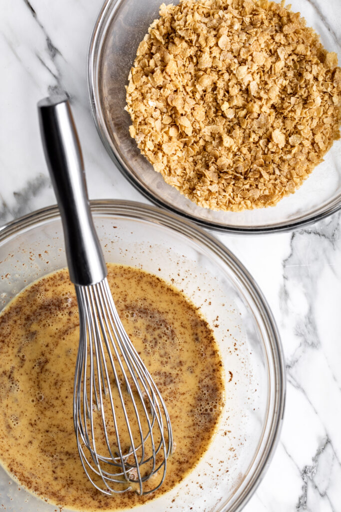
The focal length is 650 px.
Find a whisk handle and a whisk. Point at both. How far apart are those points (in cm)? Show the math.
Whisk handle: at (70, 191), depth ≈ 36.6 cm
Whisk: at (105, 341), depth ≈ 44.7 cm
Offset in the image plane ≈ 9.6 cm
Depth offset = 44.7 − 36.6 = 8.1 cm
Total distance = √(offset in the image plane² + depth offset²) = √(9.6² + 8.1²) = 12.6 cm
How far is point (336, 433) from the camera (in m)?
0.534
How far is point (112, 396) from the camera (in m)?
0.498
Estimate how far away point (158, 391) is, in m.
0.482
